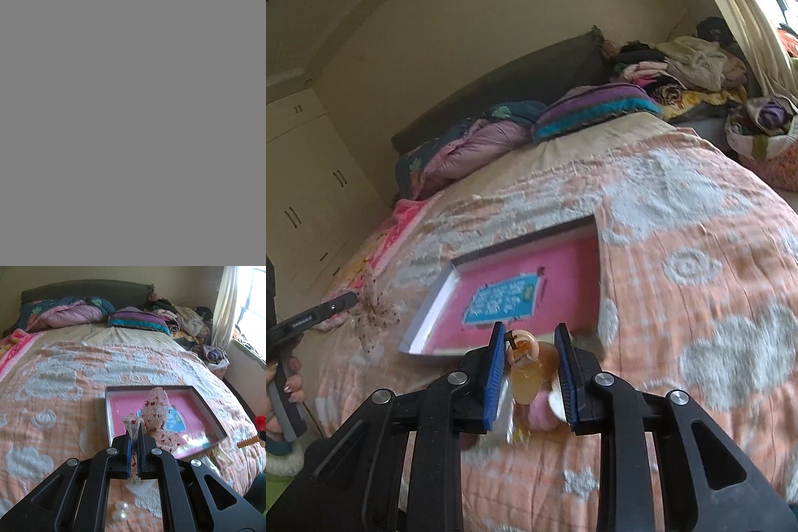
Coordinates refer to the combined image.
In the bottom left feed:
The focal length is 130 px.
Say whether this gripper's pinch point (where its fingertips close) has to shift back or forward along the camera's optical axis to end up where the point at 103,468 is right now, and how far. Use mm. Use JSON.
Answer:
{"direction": "back", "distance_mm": 70}

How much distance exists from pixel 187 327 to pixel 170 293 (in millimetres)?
862

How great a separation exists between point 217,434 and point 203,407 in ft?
0.342

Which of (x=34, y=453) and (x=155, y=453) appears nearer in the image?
(x=155, y=453)

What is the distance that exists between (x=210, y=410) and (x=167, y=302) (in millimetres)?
1935

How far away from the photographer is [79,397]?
0.343 m

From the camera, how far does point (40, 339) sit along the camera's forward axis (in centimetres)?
68.6

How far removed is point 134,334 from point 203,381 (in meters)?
0.664

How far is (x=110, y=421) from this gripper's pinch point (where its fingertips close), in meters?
0.180

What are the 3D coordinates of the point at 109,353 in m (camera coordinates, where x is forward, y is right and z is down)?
(0.561, -0.111, -0.213)

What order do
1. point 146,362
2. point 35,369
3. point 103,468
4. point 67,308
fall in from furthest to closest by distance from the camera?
1. point 67,308
2. point 146,362
3. point 35,369
4. point 103,468

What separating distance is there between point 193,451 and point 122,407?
22.0cm

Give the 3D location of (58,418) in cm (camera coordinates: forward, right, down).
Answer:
(27.9, -19.2, 4.9)

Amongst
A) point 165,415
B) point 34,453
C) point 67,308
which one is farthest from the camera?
point 67,308

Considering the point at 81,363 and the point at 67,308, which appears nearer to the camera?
the point at 81,363

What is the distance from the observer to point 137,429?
0.109m

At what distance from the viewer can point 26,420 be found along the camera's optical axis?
244mm

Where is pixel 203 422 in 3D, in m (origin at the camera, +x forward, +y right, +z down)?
(0.342, 0.218, 0.073)

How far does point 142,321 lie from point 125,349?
0.603 m

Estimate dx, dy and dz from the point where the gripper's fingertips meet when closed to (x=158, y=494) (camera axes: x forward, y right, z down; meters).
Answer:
(0.064, 0.051, 0.159)

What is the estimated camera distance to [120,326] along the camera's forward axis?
1.015 m

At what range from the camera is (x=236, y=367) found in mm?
1290

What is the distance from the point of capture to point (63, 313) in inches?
32.35

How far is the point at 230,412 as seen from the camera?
1.321 feet

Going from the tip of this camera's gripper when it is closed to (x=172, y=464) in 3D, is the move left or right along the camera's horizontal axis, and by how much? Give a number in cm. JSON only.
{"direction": "right", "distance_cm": 2.3}

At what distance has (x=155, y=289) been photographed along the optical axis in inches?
57.90

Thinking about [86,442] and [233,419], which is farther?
[233,419]
